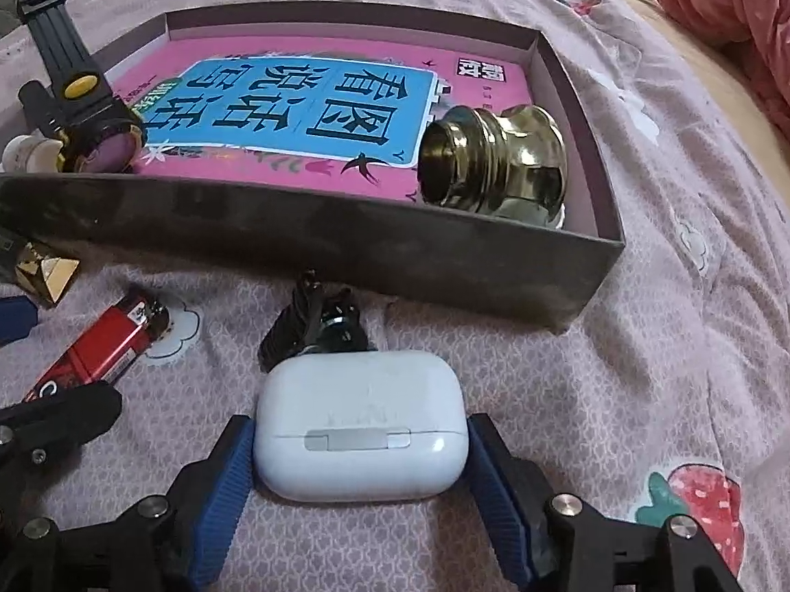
Depth to the brass knob, please. Give it in cm.
10.6 cm

What's the minimum gripper opening that fits around the white earbud case, in cm?
5.6 cm

